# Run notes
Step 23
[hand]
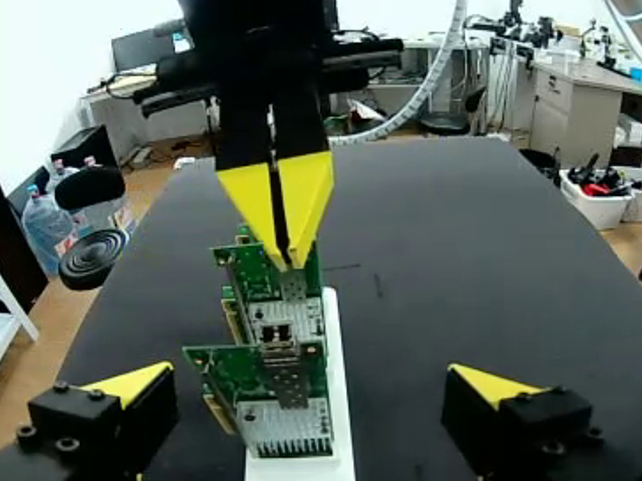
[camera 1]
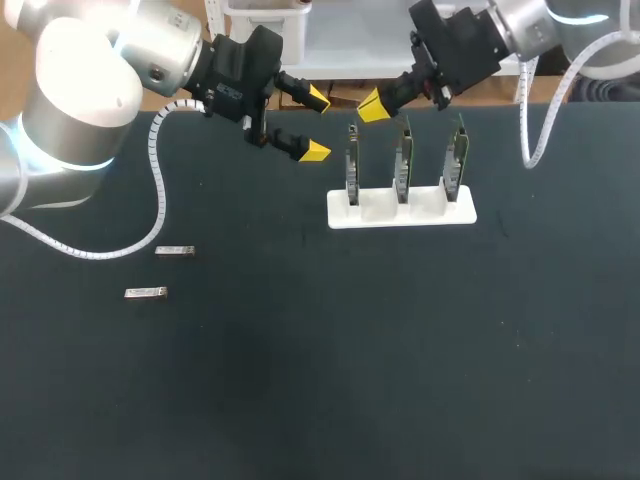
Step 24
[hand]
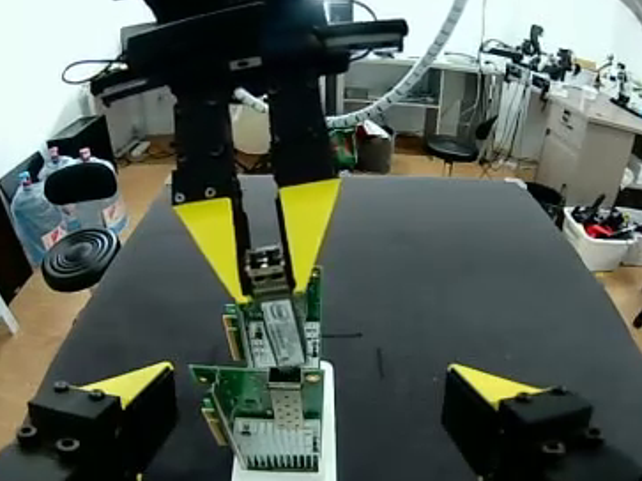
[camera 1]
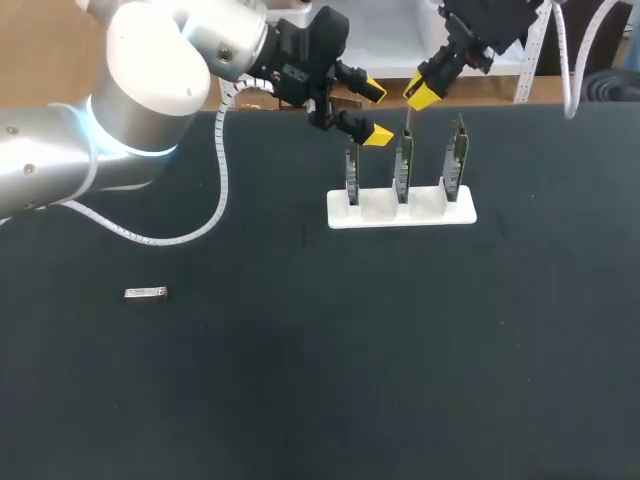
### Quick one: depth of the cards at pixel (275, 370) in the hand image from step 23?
159 mm

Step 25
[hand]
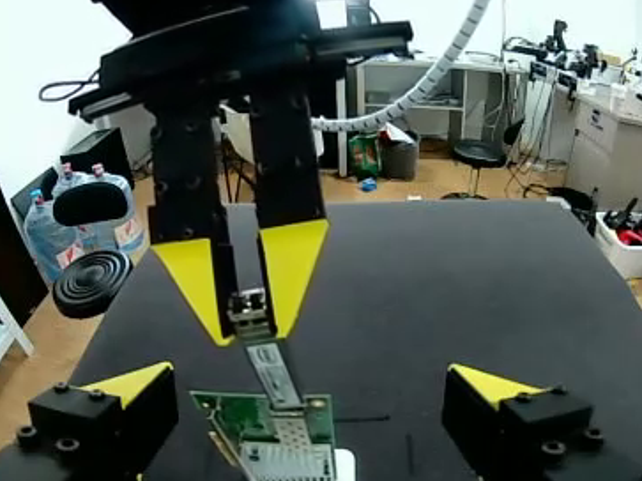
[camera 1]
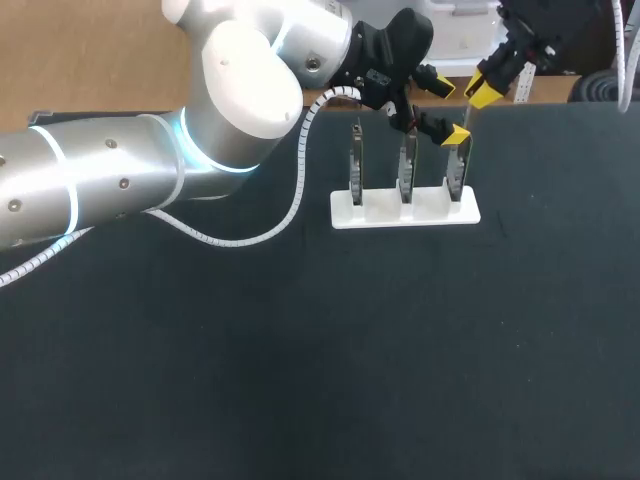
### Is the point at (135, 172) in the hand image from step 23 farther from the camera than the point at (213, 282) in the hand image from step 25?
yes

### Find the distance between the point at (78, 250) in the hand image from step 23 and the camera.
1186 mm

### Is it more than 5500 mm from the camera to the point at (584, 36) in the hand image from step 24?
no

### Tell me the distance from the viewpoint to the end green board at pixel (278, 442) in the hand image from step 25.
180 mm

